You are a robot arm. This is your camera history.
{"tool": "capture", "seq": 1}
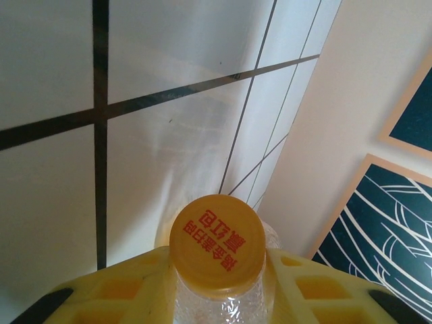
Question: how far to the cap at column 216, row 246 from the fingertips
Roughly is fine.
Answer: 1 cm

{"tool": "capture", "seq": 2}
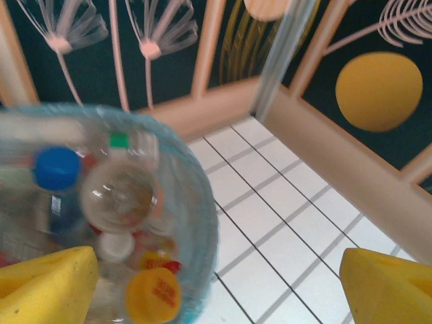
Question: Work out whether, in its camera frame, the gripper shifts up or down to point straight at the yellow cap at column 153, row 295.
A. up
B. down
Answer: B. down

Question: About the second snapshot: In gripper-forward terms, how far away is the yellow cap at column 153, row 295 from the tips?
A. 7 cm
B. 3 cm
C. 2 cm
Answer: B. 3 cm

